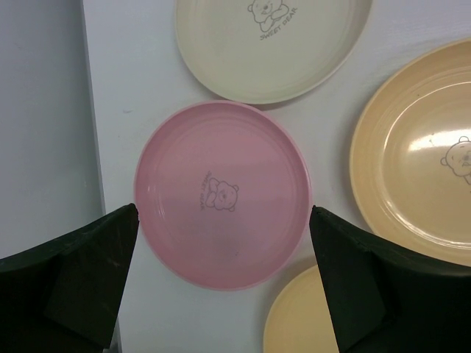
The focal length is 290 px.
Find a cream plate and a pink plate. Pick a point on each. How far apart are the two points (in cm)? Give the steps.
Cream plate: pixel (272, 44), depth ≈ 29.5 cm
Pink plate: pixel (221, 195), depth ≈ 31.9 cm
Gap across the image ≈ 16.6 cm
Depth gap = 31.9 − 29.5 = 2.4 cm
Total distance = √(gap across the image² + depth gap²) = √(16.6² + 2.4²) = 16.8 cm
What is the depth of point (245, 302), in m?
0.318
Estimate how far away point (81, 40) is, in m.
0.456
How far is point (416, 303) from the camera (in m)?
0.062
